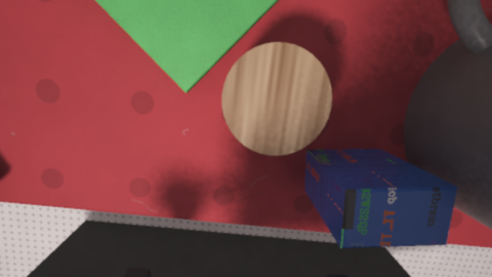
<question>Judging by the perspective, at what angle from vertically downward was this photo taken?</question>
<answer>11°.</answer>
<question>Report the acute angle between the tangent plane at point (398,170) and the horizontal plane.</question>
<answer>90°.</answer>
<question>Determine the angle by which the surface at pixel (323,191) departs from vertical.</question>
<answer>0°.</answer>
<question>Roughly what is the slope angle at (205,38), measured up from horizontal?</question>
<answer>0°.</answer>
